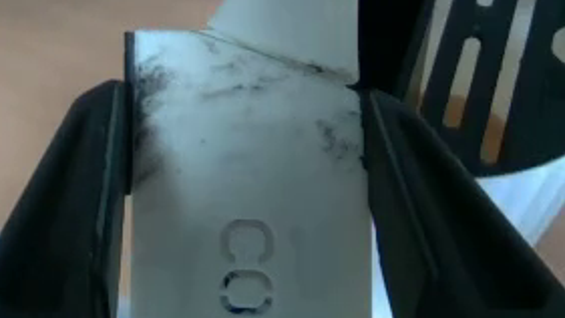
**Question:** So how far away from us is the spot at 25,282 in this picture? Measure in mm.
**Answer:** Approximately 80mm.

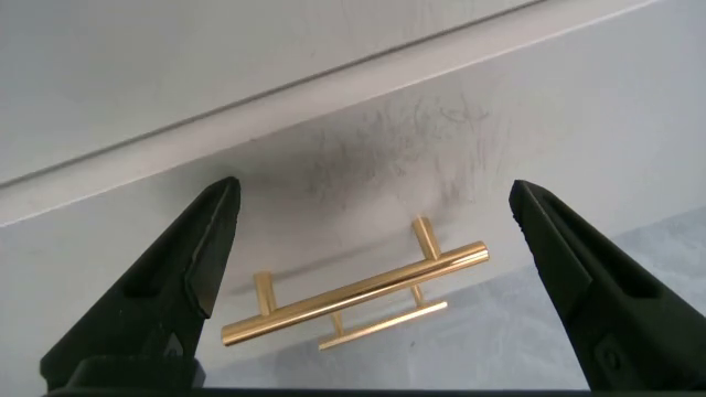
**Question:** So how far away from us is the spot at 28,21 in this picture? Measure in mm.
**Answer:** Approximately 105mm.

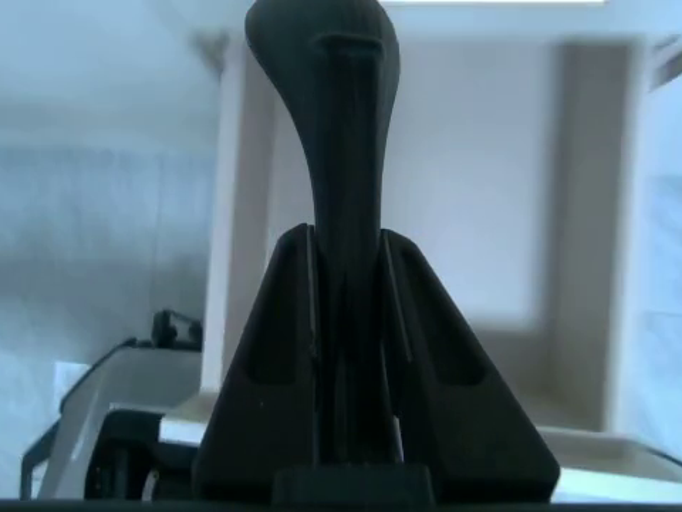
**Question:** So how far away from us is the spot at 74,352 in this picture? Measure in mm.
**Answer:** Approximately 980mm.

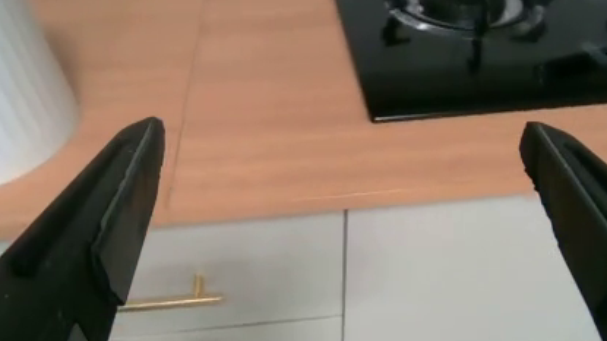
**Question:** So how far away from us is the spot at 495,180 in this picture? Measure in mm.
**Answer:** Approximately 418mm.

